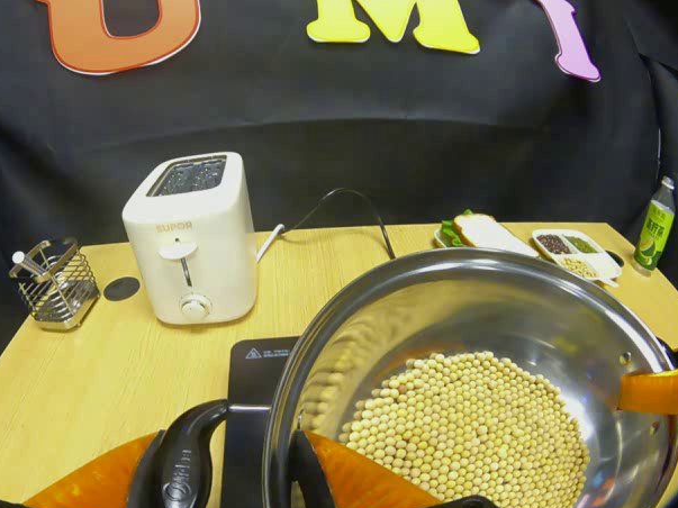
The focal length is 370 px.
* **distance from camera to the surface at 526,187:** 71.6 centimeters
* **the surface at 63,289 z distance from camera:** 29.8 centimeters
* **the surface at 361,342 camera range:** 18.4 centimeters
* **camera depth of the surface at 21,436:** 18.1 centimeters
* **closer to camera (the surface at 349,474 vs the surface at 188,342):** The surface at 349,474
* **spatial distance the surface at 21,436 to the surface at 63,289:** 18.8 centimeters
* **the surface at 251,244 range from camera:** 37.9 centimeters
